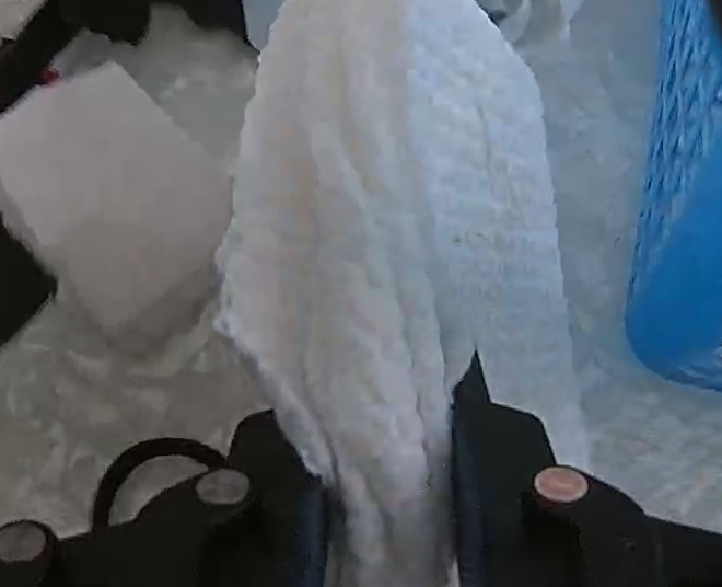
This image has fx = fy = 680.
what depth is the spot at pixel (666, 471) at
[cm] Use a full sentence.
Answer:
The spot at pixel (666, 471) lies at roughly 20.1 cm from the camera.
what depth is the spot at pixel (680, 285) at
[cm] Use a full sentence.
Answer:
The spot at pixel (680, 285) lies at roughly 16.9 cm from the camera.
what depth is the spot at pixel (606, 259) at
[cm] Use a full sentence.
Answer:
The spot at pixel (606, 259) lies at roughly 23.1 cm from the camera.
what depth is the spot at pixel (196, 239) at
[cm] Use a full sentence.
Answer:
The spot at pixel (196, 239) lies at roughly 23.9 cm from the camera.
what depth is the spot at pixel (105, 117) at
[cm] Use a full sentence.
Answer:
The spot at pixel (105, 117) lies at roughly 26.1 cm from the camera.
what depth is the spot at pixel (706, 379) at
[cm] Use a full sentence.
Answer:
The spot at pixel (706, 379) lies at roughly 20.1 cm from the camera.
